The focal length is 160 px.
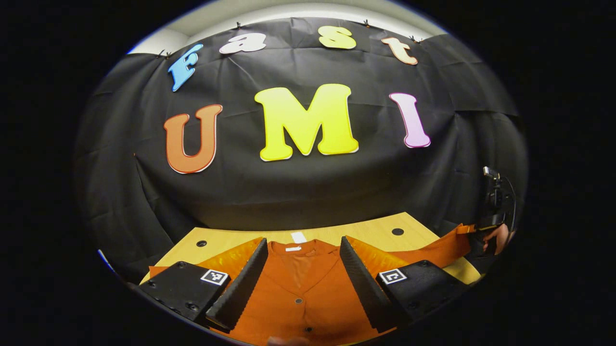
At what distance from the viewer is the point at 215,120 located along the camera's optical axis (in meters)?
0.49

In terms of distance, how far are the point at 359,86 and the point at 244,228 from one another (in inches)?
33.93

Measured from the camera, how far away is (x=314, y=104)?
50.6cm

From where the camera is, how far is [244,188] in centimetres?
55.0

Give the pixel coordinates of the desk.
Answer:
(375, 230)

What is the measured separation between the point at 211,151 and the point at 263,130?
22.3 centimetres

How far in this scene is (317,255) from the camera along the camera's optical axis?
45.2 centimetres

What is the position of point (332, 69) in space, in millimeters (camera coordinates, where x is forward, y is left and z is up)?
(487, -109, 503)

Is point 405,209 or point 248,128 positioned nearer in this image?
point 248,128

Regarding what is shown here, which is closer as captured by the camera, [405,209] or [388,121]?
[388,121]

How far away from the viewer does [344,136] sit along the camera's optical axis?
53.4cm

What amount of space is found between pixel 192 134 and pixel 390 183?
873 millimetres

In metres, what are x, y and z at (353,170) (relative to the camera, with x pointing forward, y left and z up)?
(0.557, -0.176, 0.025)

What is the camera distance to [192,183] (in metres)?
0.53

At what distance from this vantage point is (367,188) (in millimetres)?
588

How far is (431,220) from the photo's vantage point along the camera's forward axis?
67.6 centimetres

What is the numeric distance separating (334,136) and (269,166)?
0.862ft

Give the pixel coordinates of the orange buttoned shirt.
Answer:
(298,297)
